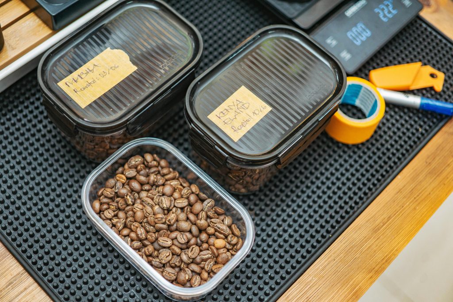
How far is the orange plastic tool from where the picture was taken?
778 mm.
How far is the roll of masking tape seen at 365,105 from where the picture was taken?
761 mm.
How far is the pile of coffee beans seen at 168,221 from where the picture was taken?
684 mm.
How far is point 149,231 from where the picture was taken?
680 mm.
How far is point 235,167 from where the picture was taken?
682 mm.
How far is point 55,29 from where the picture was taken?
732 mm.
Camera-to-point 399,117 range?
776 mm.
